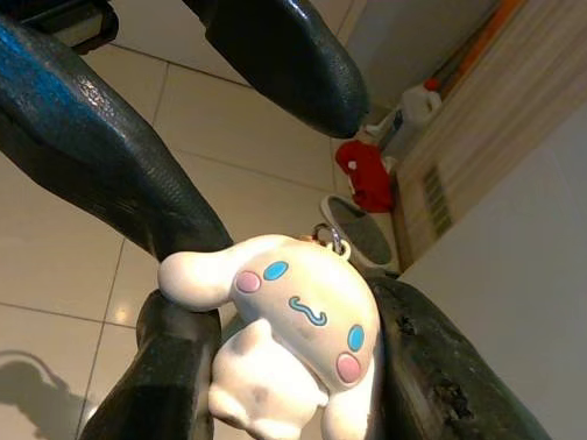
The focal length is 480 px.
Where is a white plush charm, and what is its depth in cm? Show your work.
Location: (305, 352)
Opposite edges: (212, 373), (380, 340)
Size in pixels = sqrt((380 - 212)^2 + (373 - 340)^2) = 171 px
Actual size ≈ 2.9 cm
Distance = focal length * actual size / size in pixels = 480 * 2.9 / 171 = 8.1 cm
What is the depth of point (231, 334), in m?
0.093
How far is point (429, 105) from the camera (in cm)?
118.7
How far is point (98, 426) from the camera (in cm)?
6.3
